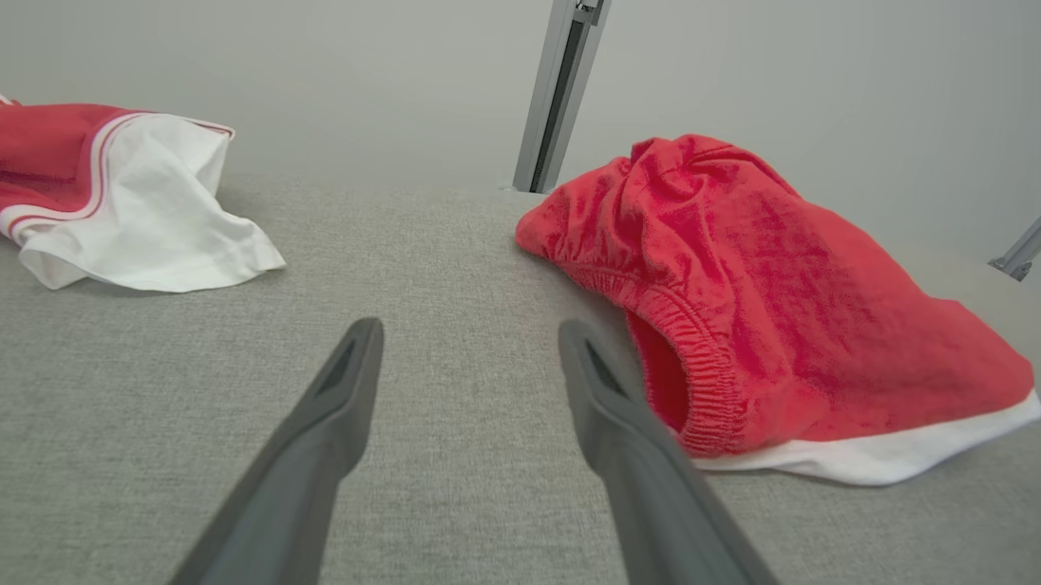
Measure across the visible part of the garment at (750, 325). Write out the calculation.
Actual size ≈ 22.0 cm
Endpoints: (562, 185), (935, 463)
Size in the image = sqrt((935 - 562)^2 + (463 - 185)^2) = 465 px
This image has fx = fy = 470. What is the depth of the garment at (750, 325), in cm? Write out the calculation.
Depth = focal length * actual size / size in the image = 470 * 22.0 / 465 = 22.2 cm
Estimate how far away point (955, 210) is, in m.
0.828
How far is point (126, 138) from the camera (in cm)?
23.1
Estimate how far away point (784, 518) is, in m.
0.181
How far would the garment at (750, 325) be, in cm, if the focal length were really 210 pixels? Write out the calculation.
Depth = focal length * actual size / size in the image = 210 * 22.0 / 465 = 9.9 cm
